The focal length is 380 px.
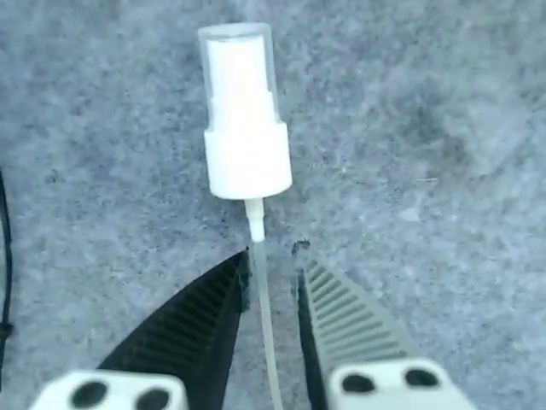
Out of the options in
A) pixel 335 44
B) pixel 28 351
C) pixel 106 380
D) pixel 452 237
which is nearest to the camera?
pixel 106 380

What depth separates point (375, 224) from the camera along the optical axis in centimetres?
12.2

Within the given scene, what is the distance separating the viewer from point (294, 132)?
0.111 m

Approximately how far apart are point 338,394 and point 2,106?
0.118 m

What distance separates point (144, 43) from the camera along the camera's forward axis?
103 millimetres

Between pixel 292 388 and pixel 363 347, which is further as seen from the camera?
pixel 292 388

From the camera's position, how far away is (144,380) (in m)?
0.075

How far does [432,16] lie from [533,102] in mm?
37

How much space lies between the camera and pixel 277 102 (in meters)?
0.106

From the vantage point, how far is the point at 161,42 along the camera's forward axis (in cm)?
10.3

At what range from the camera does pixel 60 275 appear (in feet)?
0.442

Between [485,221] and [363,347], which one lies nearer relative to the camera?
[363,347]

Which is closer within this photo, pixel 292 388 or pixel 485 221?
pixel 485 221

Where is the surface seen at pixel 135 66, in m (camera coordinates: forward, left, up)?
(0.106, 0.038, 0.038)

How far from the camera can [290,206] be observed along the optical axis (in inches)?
4.75

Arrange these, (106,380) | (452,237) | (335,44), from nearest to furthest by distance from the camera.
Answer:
(106,380) → (335,44) → (452,237)

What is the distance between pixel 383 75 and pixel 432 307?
0.266 feet

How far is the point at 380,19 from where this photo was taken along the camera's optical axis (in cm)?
9.8

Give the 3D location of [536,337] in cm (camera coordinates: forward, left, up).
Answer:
(13.9, -9.5, -4.8)

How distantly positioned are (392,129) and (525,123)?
0.036 meters

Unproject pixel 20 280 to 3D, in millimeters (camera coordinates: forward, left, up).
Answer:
(136, 89, -27)

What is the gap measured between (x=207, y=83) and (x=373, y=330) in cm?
7.7

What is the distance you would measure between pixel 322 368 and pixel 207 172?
2.55 inches
